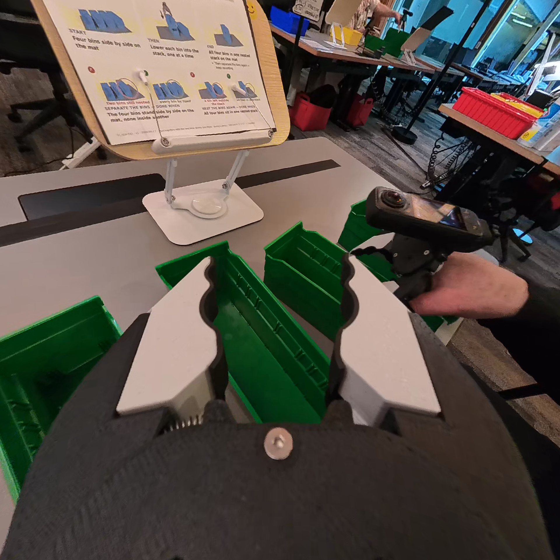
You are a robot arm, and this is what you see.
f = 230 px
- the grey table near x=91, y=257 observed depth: 0.393 m
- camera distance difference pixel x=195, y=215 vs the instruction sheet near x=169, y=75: 0.163 m
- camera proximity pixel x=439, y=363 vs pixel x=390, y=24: pixel x=439, y=363
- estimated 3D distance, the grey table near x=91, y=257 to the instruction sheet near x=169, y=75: 0.305 m
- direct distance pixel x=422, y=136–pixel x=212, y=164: 4.452 m
